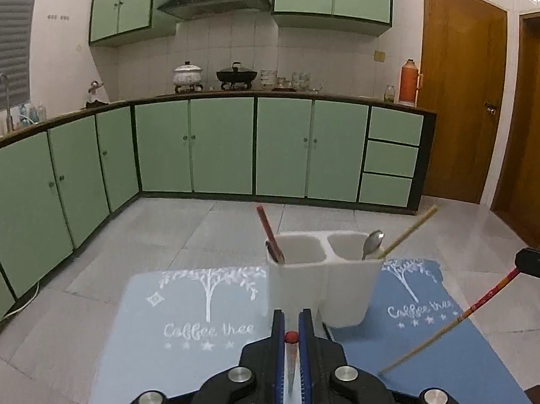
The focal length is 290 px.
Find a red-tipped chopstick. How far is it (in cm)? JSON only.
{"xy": [276, 251], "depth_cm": 30.5}
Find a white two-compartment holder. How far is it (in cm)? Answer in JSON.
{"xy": [323, 276], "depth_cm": 34.4}
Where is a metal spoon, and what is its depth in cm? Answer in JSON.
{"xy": [375, 238], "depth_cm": 38.1}
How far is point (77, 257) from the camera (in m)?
1.33
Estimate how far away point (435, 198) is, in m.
2.43
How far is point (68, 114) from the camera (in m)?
1.14
